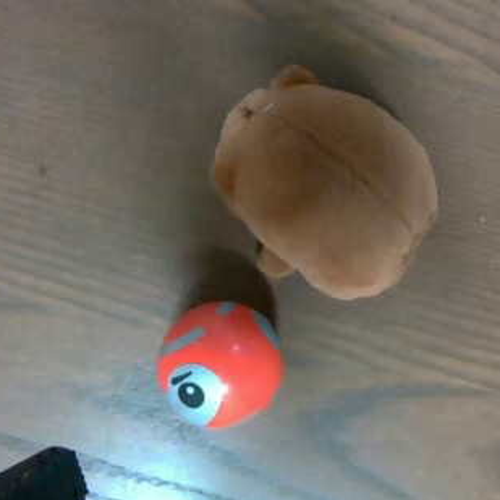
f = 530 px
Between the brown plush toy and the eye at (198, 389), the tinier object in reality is the eye.
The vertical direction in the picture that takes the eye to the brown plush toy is up.
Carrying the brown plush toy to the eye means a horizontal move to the left in the frame.
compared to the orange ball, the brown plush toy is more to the right in this shot.
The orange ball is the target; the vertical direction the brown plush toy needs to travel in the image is down.
